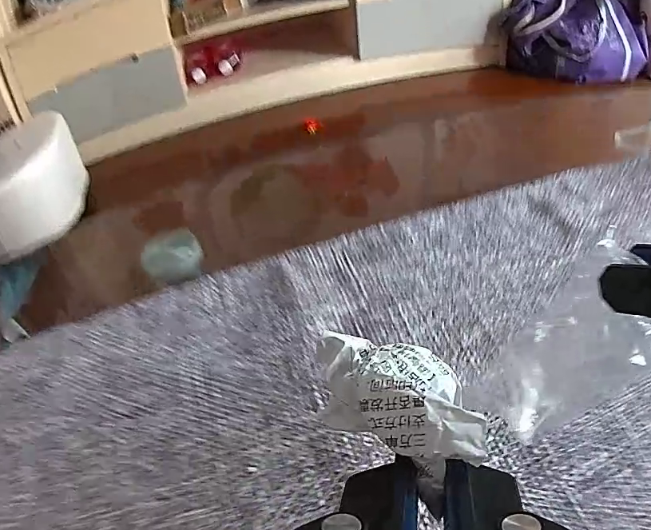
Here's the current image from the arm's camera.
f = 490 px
- grey woven cloth in view: True
- viewer distance to the spot at pixel (72, 508): 20.4 centimetres
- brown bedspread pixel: No brown bedspread in this image
